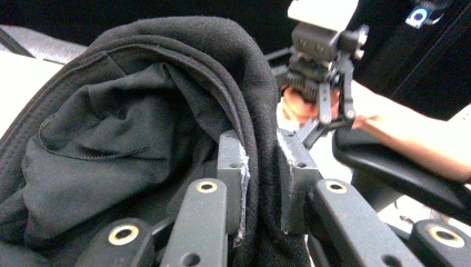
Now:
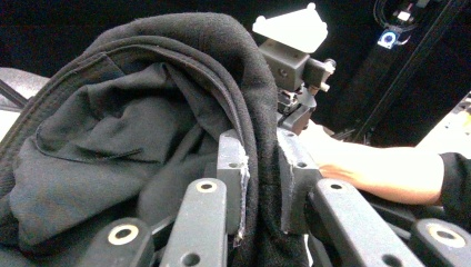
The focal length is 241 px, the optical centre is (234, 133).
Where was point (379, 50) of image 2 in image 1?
[406, 28]
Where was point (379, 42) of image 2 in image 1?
[407, 20]
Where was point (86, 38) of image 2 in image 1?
[99, 0]
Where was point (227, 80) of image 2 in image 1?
moved
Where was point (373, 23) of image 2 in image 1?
[403, 0]
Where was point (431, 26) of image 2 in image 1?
[470, 2]
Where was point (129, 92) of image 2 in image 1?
moved
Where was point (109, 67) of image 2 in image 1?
moved
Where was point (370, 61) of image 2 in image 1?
[394, 41]
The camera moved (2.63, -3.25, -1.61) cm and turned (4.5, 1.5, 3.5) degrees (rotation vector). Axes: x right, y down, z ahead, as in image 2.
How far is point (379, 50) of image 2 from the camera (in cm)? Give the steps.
Same point in image 1: (406, 28)
Lens distortion: small
Without the rotation = (406, 28) rotated by (-4.5, -1.5, -3.5) degrees = (386, 42)
Disparity in y = 42 - 50 = -8 px, too small to triangulate
Estimated depth ~ 123.4 cm
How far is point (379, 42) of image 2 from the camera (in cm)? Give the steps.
Same point in image 1: (407, 20)
Lens distortion: small
Without the rotation = (407, 20) rotated by (-4.5, -1.5, -3.5) degrees = (386, 35)
Disparity in x = 386 - 379 = 7 px, too small to triangulate
Estimated depth ~ 120.8 cm
